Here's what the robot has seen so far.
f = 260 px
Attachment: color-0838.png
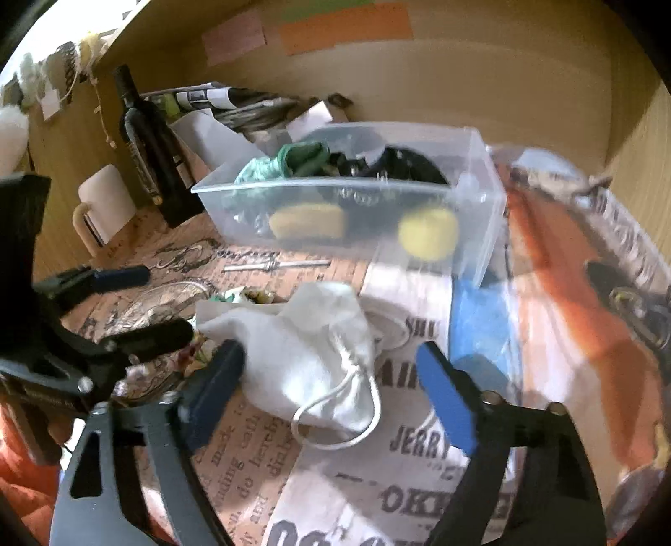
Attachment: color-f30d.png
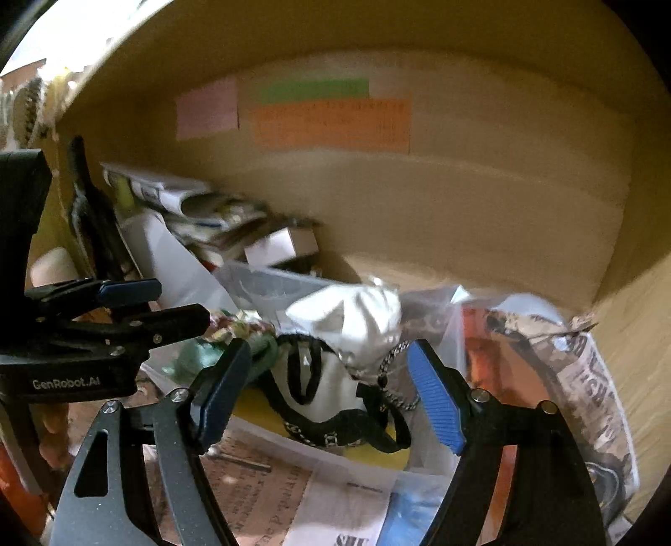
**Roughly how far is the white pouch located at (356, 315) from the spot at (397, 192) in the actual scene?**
about 0.172 m

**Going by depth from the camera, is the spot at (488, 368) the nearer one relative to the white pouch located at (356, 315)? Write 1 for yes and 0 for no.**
0

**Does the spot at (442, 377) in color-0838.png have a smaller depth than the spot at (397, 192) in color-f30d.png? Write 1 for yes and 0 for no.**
1

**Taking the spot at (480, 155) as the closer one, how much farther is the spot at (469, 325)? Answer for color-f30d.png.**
about 0.083 m

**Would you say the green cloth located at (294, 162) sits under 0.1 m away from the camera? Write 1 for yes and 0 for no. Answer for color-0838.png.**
0

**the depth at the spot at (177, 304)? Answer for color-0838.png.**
about 0.205 m

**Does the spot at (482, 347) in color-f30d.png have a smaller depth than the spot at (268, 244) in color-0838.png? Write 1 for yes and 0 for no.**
0

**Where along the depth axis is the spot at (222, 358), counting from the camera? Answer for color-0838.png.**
about 0.094 m

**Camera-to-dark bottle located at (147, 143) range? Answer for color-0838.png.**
about 0.265 m

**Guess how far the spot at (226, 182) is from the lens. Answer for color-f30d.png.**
about 0.368 m

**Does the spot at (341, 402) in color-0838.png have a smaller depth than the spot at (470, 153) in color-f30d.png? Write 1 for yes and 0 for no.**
1

